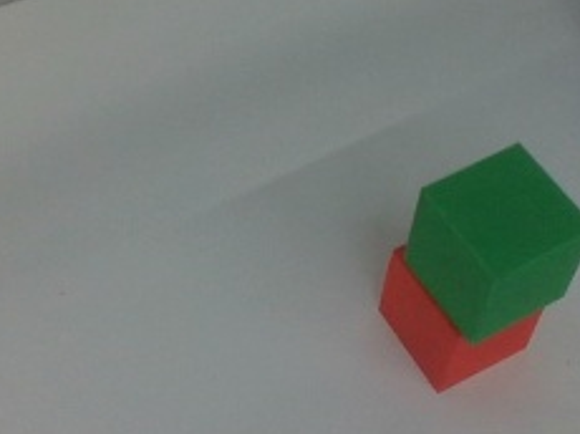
Drag the green cube at x=500, y=235 horizontally toward the nearest side edge of the frame. Which of its sides is at the back, right or left?
A: left
B: right
A
With columns numbered from the right edge, is the column shift that would bring the red cube at x=450, y=357 to the centre positive or negative?
A: positive
B: negative
A
